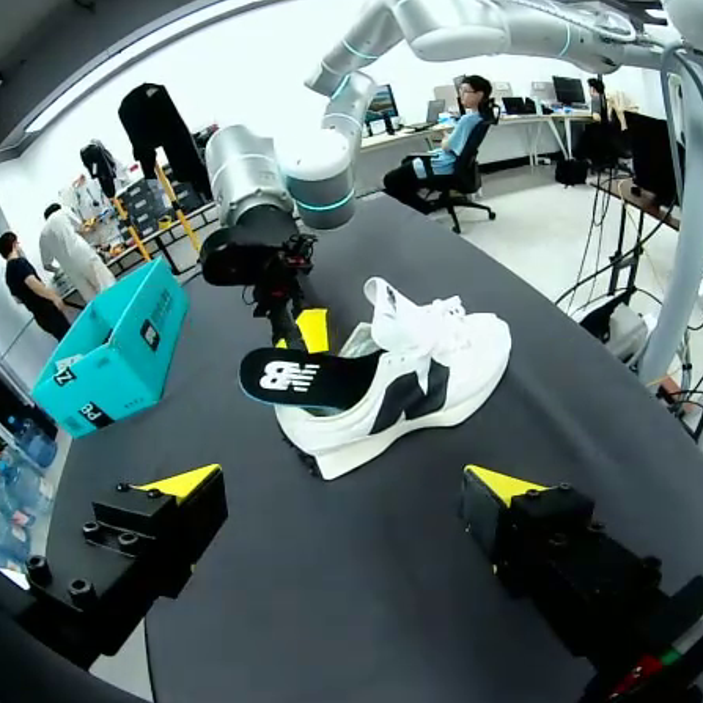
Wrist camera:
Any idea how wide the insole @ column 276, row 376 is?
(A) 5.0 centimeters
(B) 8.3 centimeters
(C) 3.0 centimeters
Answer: A
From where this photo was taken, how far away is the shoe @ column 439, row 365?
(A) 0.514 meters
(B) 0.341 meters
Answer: B
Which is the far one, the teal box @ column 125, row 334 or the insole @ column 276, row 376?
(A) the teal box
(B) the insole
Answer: A
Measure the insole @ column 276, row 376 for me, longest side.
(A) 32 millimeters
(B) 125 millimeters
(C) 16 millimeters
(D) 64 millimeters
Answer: B
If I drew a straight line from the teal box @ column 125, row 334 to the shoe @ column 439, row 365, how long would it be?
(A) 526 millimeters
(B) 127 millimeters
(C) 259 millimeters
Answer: A
